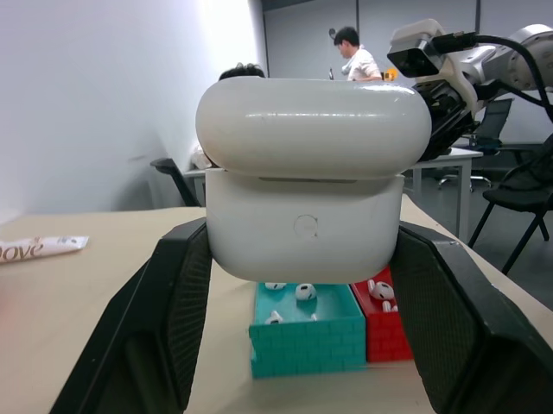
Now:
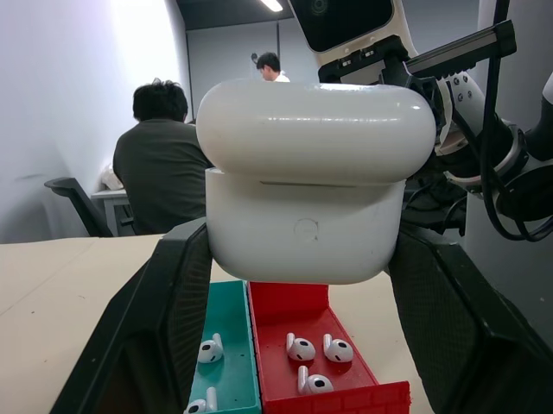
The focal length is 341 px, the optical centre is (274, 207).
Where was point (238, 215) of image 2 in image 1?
moved
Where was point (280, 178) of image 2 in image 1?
moved
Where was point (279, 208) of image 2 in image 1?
moved
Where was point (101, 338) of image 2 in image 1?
on the gripper
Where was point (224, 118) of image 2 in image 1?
moved
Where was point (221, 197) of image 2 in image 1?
moved
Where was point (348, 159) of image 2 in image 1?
moved
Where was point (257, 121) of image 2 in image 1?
moved
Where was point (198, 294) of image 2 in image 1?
on the gripper
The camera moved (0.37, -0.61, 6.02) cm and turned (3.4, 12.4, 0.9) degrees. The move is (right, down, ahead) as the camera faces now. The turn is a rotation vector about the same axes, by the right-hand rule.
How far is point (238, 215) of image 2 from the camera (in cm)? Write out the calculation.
Match in image 1: it moved, so can't triangulate
Depth ~ 8.6 cm
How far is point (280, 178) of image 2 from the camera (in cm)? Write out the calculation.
Match in image 1: it moved, so can't triangulate
Depth ~ 8.0 cm
